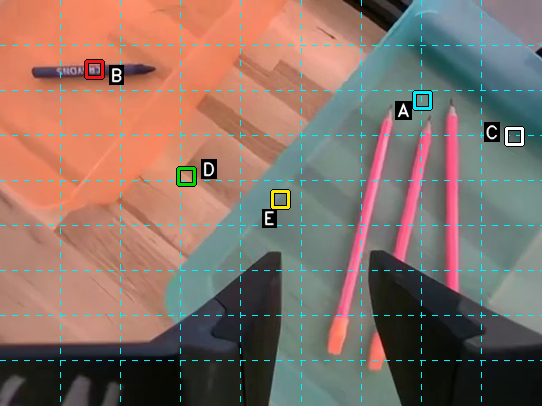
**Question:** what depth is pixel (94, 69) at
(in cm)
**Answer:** 28.0

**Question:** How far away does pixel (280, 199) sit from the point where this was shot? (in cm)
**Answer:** 27.0

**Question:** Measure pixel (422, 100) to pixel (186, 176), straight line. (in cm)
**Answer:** 19.0

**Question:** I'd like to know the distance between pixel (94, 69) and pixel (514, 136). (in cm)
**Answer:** 32.4

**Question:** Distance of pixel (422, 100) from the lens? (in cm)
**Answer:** 27.6

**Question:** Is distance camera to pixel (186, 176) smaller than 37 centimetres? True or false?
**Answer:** true

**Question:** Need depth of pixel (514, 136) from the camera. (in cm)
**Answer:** 26.9

